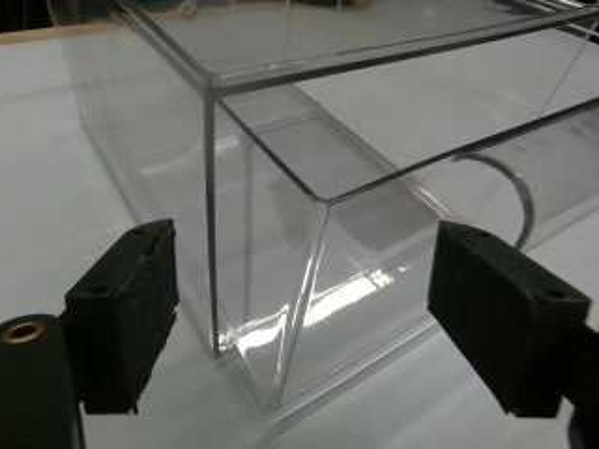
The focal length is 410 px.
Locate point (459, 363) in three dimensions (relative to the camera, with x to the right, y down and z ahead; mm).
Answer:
(65, 57, 171)

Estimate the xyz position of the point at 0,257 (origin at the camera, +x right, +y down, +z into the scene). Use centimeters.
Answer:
(-13.5, 1.5, 17.2)

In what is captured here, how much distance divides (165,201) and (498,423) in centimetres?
14.6

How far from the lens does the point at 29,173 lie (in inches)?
8.33

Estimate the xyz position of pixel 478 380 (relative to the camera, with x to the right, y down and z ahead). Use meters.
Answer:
(0.071, 0.062, 0.168)

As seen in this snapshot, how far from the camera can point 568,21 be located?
0.476 feet

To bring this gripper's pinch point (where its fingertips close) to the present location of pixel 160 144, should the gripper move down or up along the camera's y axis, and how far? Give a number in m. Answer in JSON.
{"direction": "up", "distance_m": 0.032}

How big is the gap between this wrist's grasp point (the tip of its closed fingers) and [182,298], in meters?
0.077

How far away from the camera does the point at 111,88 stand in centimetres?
15.5

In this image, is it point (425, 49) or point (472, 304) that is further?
point (425, 49)

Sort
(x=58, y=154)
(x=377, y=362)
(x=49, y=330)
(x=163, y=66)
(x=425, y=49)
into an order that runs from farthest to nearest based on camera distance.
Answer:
(x=58, y=154) → (x=377, y=362) → (x=425, y=49) → (x=163, y=66) → (x=49, y=330)

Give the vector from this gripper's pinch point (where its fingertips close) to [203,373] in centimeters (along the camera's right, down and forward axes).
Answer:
(-3.6, 4.9, 3.7)

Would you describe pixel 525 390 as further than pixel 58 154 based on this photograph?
No

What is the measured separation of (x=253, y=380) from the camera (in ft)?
0.500

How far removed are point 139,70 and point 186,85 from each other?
2.08 inches

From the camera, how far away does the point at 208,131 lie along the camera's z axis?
7.3cm

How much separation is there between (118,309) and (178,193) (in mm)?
43

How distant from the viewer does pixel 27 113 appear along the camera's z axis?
25.0cm

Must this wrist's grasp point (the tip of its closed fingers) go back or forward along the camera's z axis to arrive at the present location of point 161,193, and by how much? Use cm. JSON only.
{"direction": "forward", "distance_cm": 2.1}

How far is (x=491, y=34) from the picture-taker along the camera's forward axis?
0.408 ft

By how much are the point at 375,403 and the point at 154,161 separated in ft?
0.393

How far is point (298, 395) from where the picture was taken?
151 mm

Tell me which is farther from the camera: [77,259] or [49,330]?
[77,259]

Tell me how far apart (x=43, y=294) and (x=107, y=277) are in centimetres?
11.9

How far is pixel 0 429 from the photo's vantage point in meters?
0.045

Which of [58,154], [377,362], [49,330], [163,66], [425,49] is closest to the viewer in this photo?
[49,330]

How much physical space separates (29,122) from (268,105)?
0.519ft
